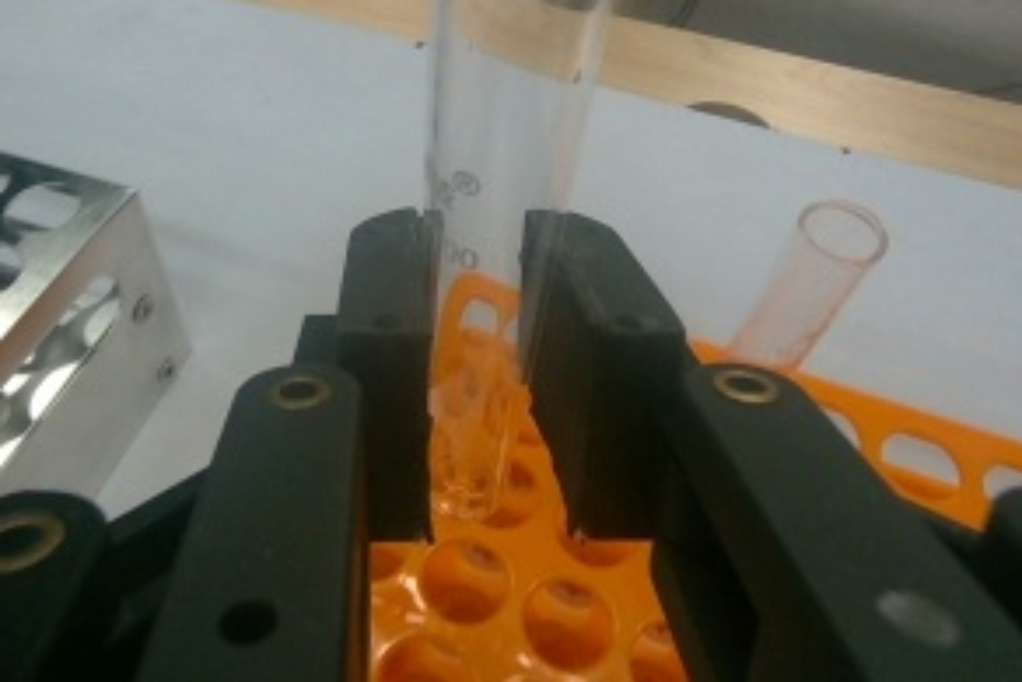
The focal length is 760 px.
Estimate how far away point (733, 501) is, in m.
0.061
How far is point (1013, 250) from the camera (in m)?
0.292
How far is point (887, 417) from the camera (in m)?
0.188
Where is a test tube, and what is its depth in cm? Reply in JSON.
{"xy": [838, 243], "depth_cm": 13.5}
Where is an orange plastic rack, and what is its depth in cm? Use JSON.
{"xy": [519, 620], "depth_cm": 15.6}
